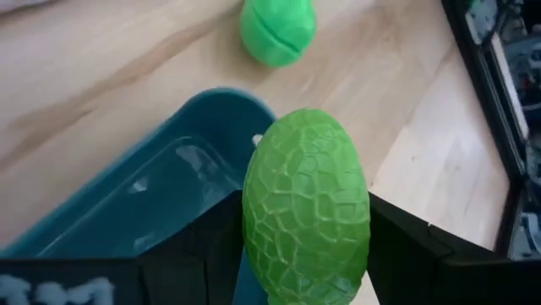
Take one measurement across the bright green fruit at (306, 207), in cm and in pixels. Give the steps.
True size ≈ 3.7 cm
Edge pixels: (244, 209), (369, 205)
Apparent size = √((369 − 244)² + (209 − 205)²) = 125 px
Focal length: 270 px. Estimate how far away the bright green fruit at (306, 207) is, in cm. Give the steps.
Depth = focal length × true size ÷ apparent size = 270 × 3.7 ÷ 125 = 8.0 cm
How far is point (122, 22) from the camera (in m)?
0.145
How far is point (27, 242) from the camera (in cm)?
11.1
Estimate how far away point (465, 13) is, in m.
0.379
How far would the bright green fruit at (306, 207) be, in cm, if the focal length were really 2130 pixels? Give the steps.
Depth = focal length × true size ÷ apparent size = 2130 × 3.7 ÷ 125 = 63.0 cm
